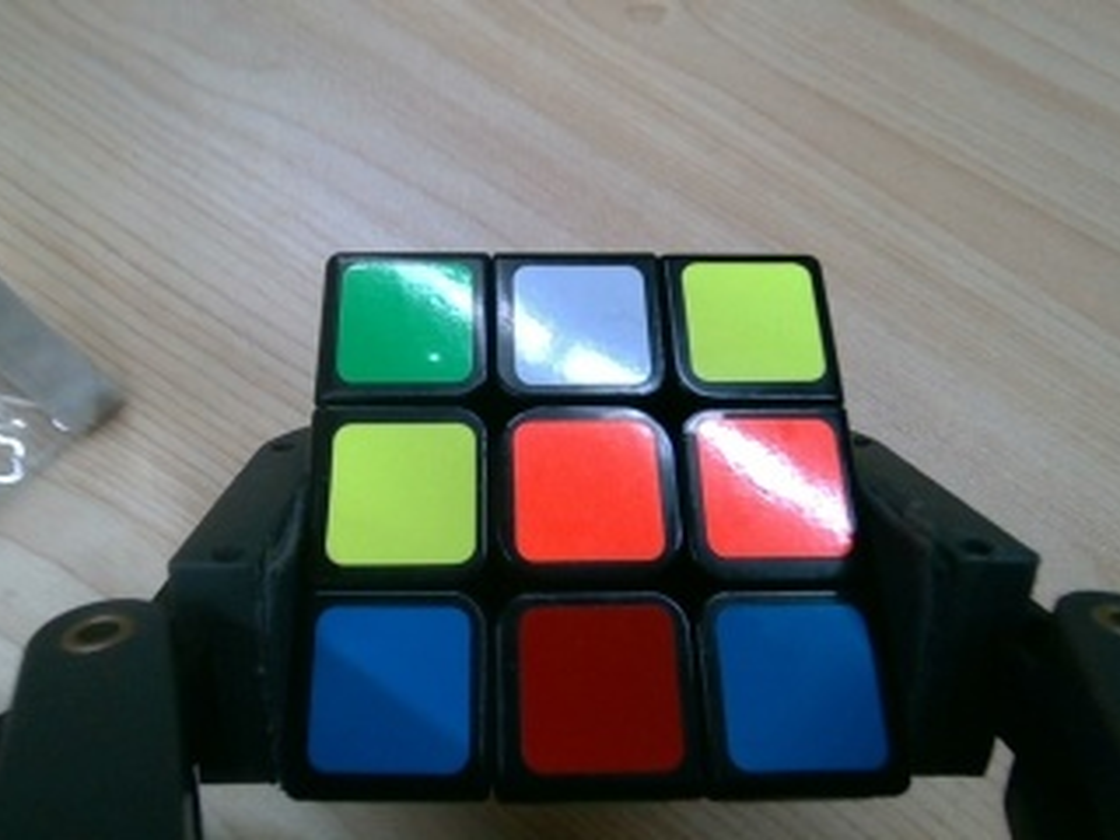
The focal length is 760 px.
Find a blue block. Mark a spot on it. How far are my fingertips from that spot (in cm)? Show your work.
Where the fingertips would meet: at (555, 479), depth ≈ 11.2 cm
Blue block: at (390, 712), depth ≈ 6.7 cm
Forward = object depth − fingertip depth = 6.7 − 11.2 = -4.5 cm
Right of the fingertips ≈ -1.8 cm
Down from the fingertips ≈ 1.7 cm
Distance = √(forward² + right² + down²) = √((-4.5)² + (-1.8)² + 1.7²) = 5.1 cm
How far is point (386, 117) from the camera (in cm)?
16.4
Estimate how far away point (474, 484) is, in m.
0.075
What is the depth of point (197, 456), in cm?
13.7
